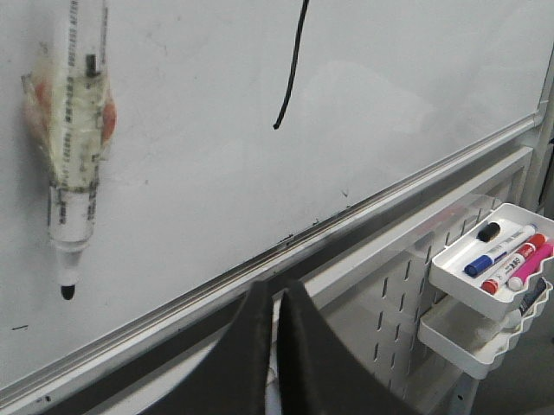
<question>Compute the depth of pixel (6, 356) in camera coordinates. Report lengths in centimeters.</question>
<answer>17.2 centimeters</answer>
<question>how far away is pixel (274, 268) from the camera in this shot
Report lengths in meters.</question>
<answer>0.266 meters</answer>
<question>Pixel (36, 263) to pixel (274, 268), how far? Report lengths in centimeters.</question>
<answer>13.6 centimeters</answer>
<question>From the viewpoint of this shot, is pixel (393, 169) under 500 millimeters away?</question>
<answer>Yes</answer>
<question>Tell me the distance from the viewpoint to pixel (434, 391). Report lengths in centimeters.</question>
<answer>66.1 centimeters</answer>
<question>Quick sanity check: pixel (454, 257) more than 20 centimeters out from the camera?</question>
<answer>Yes</answer>
